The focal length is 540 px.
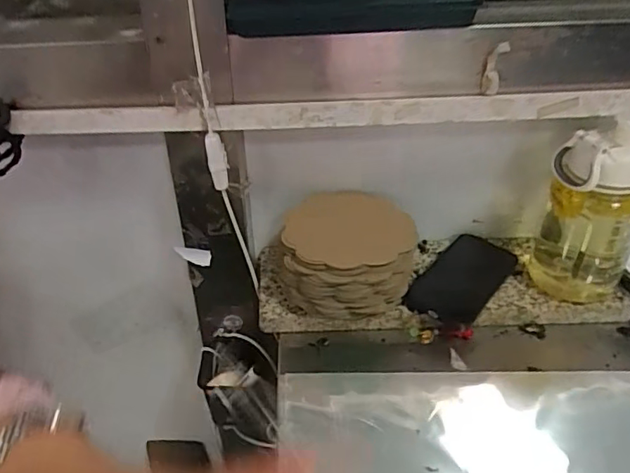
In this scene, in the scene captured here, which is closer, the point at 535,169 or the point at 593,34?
the point at 593,34

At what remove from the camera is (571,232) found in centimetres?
58.2

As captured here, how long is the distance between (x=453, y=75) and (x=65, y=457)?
1.479 feet

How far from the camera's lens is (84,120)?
50.4cm

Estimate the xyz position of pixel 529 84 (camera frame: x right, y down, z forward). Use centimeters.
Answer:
(20.8, -14.8, 53.2)

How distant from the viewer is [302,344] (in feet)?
1.948

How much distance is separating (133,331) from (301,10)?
1.672 feet

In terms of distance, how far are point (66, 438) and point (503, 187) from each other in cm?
55.1

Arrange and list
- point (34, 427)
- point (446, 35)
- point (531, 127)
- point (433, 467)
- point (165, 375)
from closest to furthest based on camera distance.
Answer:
point (34, 427) < point (433, 467) < point (446, 35) < point (531, 127) < point (165, 375)

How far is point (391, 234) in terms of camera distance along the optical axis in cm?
55.9

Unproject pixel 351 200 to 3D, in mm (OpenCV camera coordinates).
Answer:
(41, -42, 622)

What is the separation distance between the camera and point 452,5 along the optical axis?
0.482m

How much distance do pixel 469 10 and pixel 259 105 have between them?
0.687ft

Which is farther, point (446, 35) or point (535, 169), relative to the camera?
point (535, 169)

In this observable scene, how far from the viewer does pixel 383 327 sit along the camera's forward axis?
0.597 meters

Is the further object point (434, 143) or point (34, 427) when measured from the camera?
point (434, 143)

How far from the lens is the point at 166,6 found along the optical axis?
45.6 centimetres

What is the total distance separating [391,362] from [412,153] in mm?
237

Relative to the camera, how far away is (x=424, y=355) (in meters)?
0.595

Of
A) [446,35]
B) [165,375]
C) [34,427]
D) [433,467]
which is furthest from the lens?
[165,375]

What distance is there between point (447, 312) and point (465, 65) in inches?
10.79

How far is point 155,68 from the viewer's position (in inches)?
19.56

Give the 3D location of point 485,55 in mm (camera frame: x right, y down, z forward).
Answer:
(161, -172, 517)
